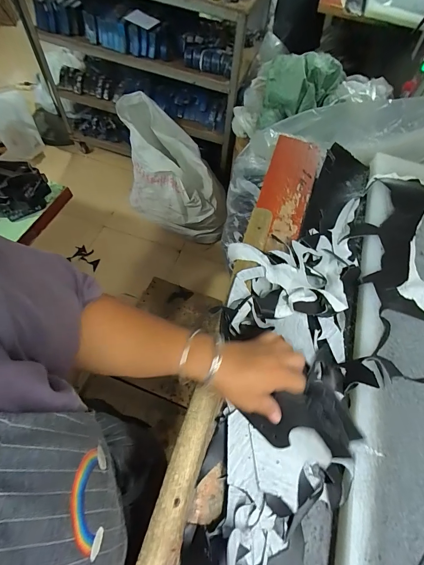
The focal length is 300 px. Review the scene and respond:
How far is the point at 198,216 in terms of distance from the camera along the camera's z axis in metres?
1.571

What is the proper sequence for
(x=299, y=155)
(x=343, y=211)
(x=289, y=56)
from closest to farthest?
(x=343, y=211)
(x=299, y=155)
(x=289, y=56)

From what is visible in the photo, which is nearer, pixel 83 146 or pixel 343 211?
pixel 343 211

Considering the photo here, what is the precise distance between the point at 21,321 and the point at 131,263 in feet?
5.472

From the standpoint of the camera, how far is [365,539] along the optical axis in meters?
0.356

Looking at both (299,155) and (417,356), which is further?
(299,155)

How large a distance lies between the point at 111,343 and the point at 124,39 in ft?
4.941

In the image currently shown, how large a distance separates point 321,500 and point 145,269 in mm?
1625

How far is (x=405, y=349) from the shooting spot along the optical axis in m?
0.469

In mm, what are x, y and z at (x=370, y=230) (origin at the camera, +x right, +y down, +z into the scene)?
(325, -107, 585)

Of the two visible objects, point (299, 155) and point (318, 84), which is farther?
point (318, 84)

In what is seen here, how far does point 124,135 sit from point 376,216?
5.477 ft

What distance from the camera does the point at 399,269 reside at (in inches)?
21.06

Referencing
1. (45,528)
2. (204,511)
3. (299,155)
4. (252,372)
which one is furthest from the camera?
(299,155)

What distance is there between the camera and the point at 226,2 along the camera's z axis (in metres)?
1.108

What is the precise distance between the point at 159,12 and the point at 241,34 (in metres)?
0.346

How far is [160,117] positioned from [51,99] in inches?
33.11

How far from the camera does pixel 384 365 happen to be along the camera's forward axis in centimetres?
45.0

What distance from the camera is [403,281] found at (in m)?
0.525

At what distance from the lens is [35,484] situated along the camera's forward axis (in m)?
0.183

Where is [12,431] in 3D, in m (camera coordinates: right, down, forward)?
(-0.112, 0.084, 0.180)

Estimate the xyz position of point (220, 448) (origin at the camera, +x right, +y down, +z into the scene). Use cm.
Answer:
(1.3, 22.2, 40.8)

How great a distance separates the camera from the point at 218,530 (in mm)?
357
